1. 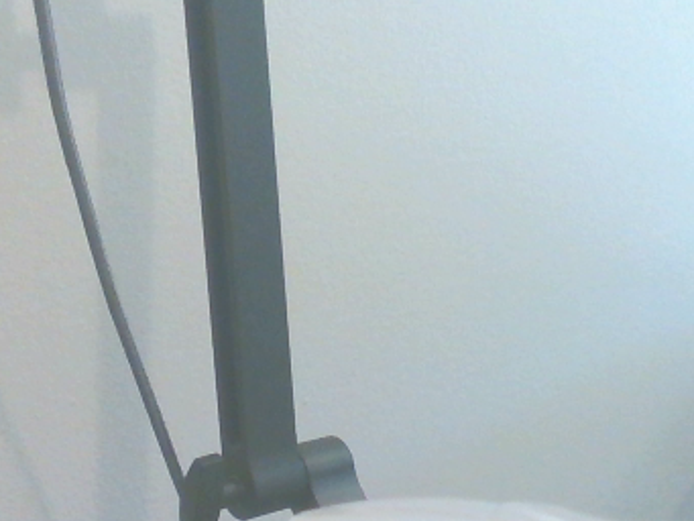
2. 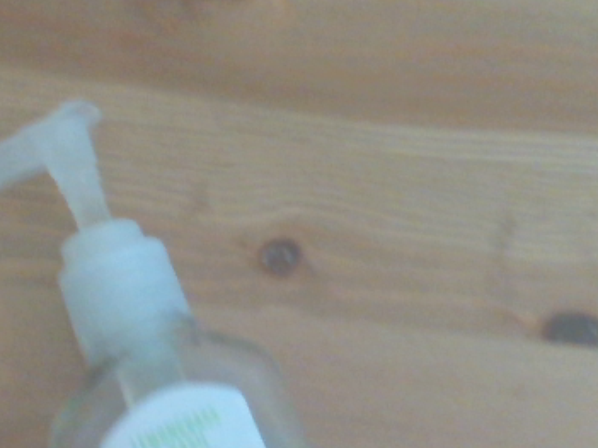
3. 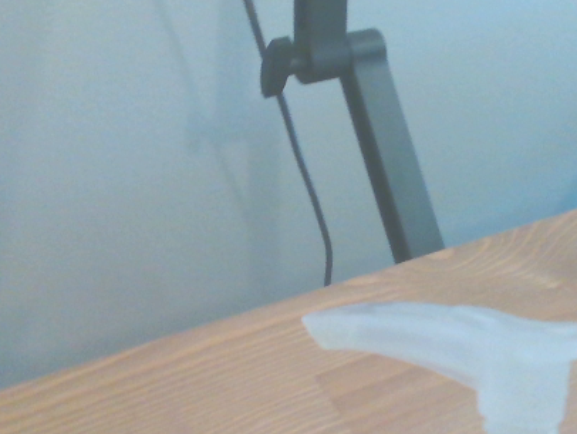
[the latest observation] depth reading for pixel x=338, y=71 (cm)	49.7
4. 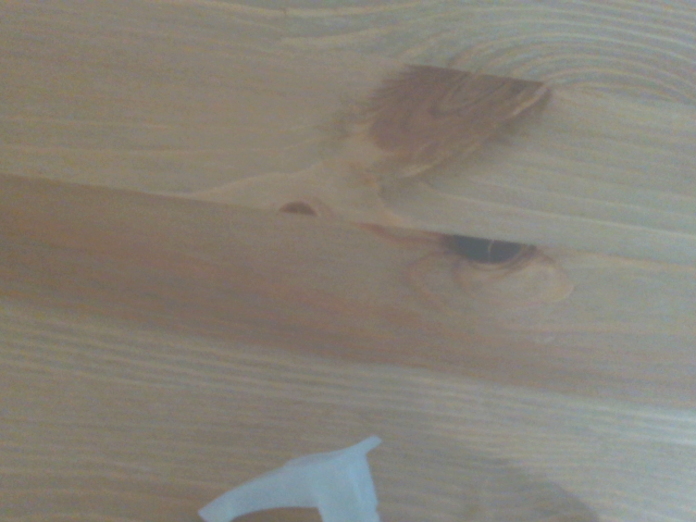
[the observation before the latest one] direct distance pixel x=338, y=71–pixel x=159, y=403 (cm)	24.3
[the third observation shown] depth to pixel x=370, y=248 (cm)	85.4
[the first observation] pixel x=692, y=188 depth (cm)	87.7
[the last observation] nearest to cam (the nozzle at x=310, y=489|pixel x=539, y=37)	nozzle at x=310, y=489
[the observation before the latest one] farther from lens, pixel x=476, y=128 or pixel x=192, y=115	pixel x=476, y=128
